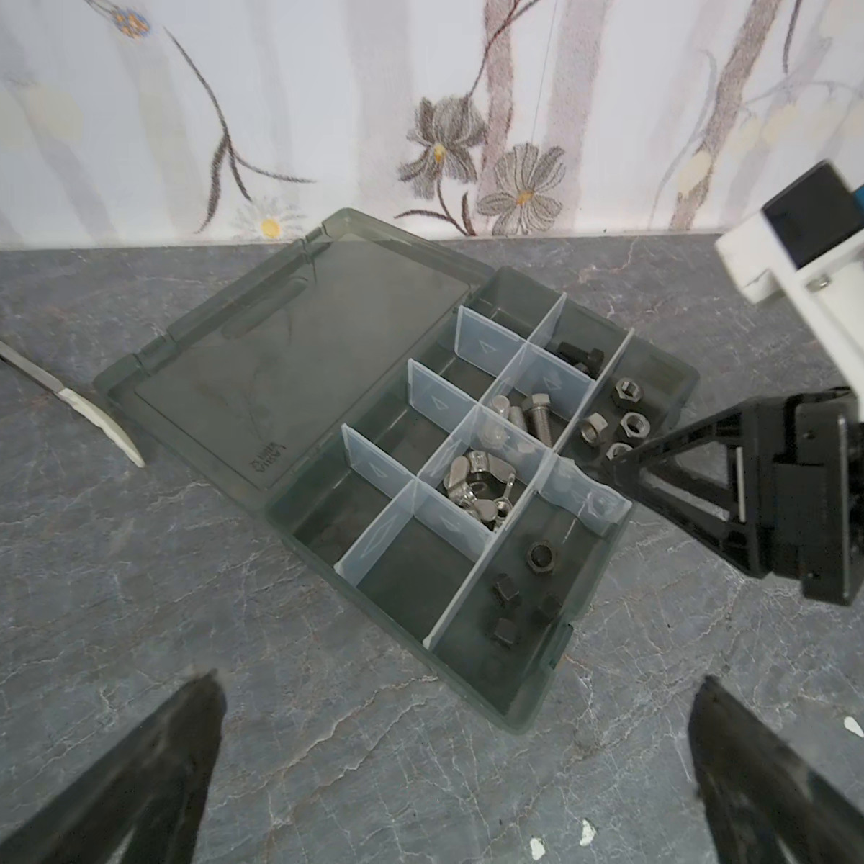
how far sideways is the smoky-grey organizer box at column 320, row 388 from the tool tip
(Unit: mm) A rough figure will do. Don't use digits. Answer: one hundred eight millimetres left
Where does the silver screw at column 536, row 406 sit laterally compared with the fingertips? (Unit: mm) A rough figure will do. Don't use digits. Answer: seventy-three millimetres right
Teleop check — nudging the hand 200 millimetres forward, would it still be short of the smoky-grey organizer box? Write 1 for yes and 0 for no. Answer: 1
